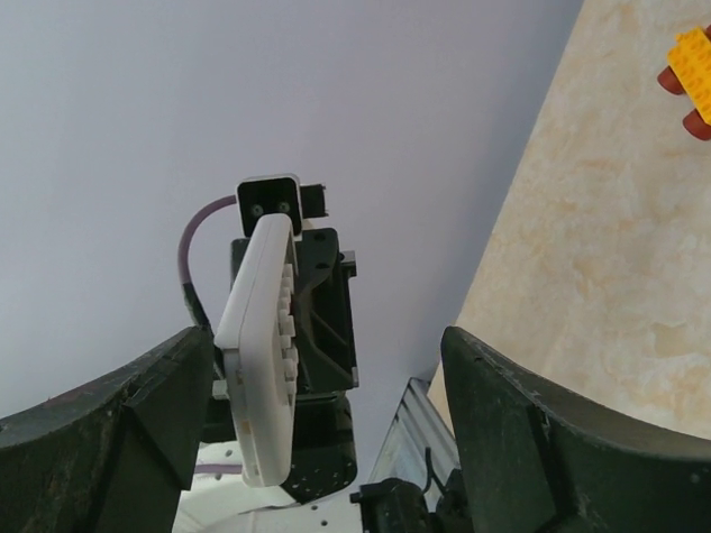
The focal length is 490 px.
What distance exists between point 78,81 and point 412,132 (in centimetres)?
44.4

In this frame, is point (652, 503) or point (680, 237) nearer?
point (652, 503)

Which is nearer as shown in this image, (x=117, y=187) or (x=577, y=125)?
(x=577, y=125)

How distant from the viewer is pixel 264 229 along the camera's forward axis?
216 millimetres

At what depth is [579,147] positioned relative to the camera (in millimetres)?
566

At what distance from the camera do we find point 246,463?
0.14 meters

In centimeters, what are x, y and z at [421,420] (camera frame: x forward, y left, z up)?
(73.3, -9.9, -23.1)

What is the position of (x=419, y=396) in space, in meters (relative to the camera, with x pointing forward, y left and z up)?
(0.763, -0.099, -0.204)

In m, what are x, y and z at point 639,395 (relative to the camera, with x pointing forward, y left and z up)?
(0.407, -0.235, -0.107)

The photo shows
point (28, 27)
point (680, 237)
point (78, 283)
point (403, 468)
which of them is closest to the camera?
point (680, 237)

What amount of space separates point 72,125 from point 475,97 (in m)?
0.55

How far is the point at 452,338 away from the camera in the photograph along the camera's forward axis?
0.455 feet

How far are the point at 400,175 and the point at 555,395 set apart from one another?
0.64 metres

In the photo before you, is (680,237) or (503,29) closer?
(680,237)

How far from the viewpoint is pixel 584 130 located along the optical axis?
566 millimetres

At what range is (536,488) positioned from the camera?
0.264ft

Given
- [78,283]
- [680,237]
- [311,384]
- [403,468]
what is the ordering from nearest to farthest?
[311,384] → [680,237] → [78,283] → [403,468]

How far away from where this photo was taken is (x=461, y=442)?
4.95 inches

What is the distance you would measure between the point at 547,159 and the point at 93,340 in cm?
66.8

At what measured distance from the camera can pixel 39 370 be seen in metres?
0.68

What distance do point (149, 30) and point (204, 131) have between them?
13.6 cm

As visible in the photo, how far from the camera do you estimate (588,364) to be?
0.47m

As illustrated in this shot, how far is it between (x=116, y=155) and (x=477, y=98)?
50.5cm
